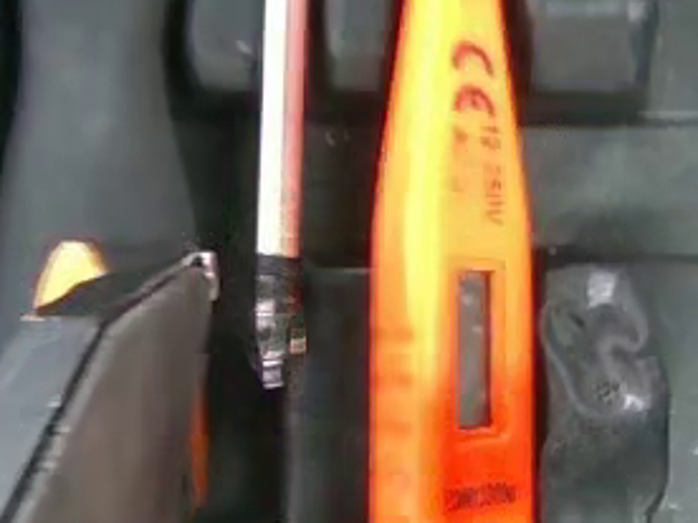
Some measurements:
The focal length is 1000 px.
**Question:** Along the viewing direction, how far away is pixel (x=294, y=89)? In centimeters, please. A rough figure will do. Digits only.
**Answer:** 12

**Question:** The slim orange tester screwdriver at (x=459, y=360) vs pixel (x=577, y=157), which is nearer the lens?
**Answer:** slim orange tester screwdriver at (x=459, y=360)

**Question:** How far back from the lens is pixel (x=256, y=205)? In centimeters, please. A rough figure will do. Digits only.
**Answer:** 12

